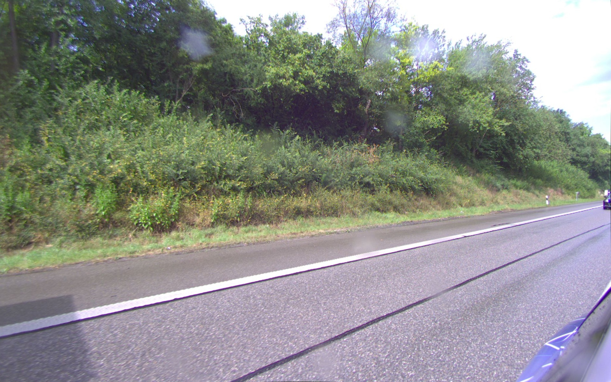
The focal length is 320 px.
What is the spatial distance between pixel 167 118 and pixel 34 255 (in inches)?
350

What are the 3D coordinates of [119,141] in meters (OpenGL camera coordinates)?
(-6.68, 1.62, -11.60)

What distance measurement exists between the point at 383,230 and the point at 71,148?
35.7 ft

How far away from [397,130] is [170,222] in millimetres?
24246

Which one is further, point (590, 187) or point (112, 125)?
point (590, 187)

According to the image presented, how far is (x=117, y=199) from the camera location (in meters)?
9.89

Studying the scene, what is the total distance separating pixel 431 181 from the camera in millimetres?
22996

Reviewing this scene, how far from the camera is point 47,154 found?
9205 mm

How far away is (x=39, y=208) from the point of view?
343 inches

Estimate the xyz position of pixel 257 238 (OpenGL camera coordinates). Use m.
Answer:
(-1.35, -1.52, -9.69)

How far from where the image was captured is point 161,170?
35.7ft

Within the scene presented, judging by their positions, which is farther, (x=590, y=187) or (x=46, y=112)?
(x=590, y=187)

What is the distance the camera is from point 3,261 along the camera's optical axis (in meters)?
6.19

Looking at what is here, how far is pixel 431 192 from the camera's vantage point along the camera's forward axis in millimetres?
22575

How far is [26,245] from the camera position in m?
8.00

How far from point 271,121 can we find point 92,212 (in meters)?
12.6

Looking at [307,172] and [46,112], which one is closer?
[46,112]

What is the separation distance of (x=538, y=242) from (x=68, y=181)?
13.9 meters

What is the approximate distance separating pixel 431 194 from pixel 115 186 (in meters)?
19.6

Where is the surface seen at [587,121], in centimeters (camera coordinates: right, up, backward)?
(7152, 1572, -7884)

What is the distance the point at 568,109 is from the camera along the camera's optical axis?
215 feet

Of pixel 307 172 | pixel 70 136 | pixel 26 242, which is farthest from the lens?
pixel 307 172

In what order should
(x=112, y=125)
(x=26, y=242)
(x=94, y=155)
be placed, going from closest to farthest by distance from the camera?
(x=26, y=242) → (x=94, y=155) → (x=112, y=125)
